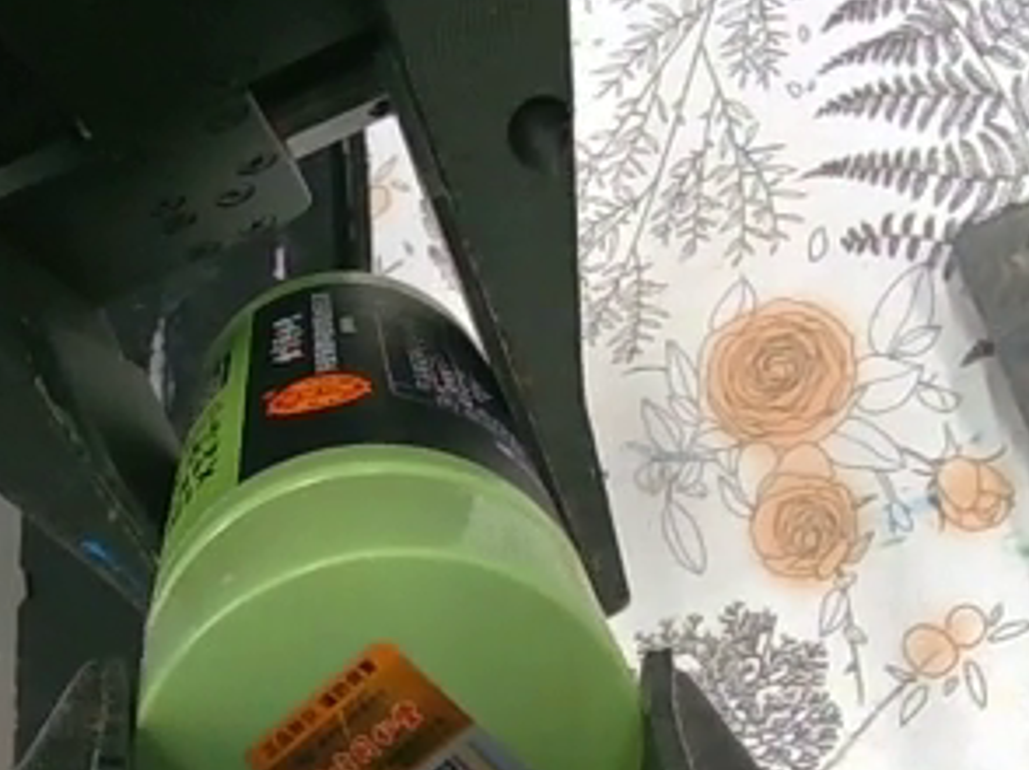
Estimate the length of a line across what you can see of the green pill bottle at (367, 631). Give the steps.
Physical span ≈ 4.5 cm
Endpoints: (148, 615), (620, 651)
Span in pixels = √((620 - 148)² + (651 - 615)²) = 473 px
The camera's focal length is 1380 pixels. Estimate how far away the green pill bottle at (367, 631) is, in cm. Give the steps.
Distance from the camera = focal length × physical span / span in pixels = 1380 × 4.5 / 473 = 13.1 cm
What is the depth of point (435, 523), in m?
0.128
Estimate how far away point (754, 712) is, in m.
0.336
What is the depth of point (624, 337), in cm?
37.4
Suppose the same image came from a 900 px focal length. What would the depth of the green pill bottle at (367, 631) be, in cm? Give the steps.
Distance from the camera = focal length × physical span / span in pixels = 900 × 4.5 / 473 = 8.6 cm
